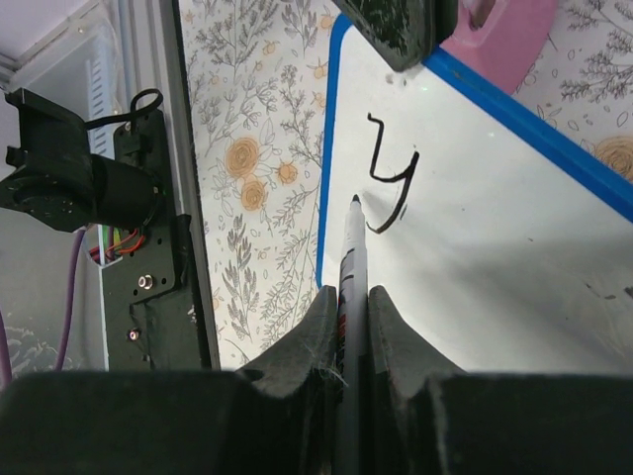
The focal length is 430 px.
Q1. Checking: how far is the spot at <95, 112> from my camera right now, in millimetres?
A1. The camera is 537 millimetres from the spot at <95, 112>.

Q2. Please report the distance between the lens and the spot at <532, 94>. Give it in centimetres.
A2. Estimated at 28.1 centimetres.

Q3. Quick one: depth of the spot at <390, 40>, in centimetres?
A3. 12.0 centimetres.

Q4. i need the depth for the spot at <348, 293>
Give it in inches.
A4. Close to 5.4 inches.

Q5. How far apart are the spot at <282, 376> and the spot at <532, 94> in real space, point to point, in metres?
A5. Roughly 0.285 metres.

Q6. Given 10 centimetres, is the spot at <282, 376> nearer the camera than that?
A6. yes

